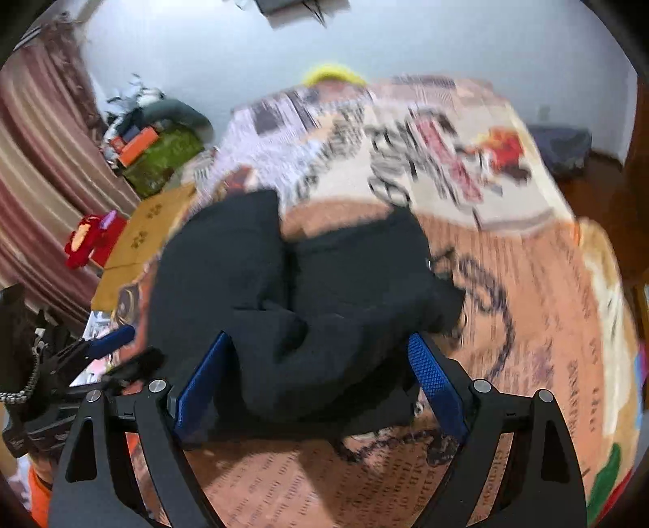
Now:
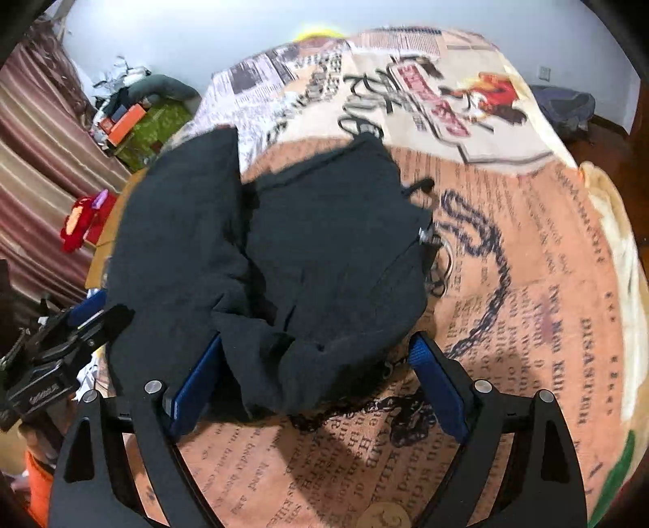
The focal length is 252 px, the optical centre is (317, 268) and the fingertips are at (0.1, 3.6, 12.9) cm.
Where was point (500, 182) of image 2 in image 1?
[508, 247]
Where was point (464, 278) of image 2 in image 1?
[477, 334]
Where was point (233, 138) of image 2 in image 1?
[276, 201]
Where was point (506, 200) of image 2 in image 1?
[512, 263]
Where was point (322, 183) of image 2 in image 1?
[361, 250]
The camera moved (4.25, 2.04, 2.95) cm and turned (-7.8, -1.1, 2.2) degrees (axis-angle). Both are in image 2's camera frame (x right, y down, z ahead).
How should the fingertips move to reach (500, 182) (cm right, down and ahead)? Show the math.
Match in image 1: (508, 247)
Lens distortion: too large to triangulate
Depth ~ 19.0 cm
Right of the camera ~ 18.2 cm
Down from the camera ~ -8.6 cm
Offset = (right, down, depth) - fingertips = (18.2, -8.6, 19.0) - (0.1, 3.6, 12.9) = (18.1, -12.2, 6.1) cm
Between the fingers? no
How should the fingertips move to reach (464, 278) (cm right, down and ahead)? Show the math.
Match in image 1: (477, 334)
Lens distortion: too large to triangulate
Depth ~ 16.1 cm
Right of the camera ~ 10.7 cm
Down from the camera ~ 0.7 cm
Offset = (right, down, depth) - fingertips = (10.7, 0.7, 16.1) - (0.1, 3.6, 12.9) = (10.6, -2.9, 3.2) cm
Between the fingers? no
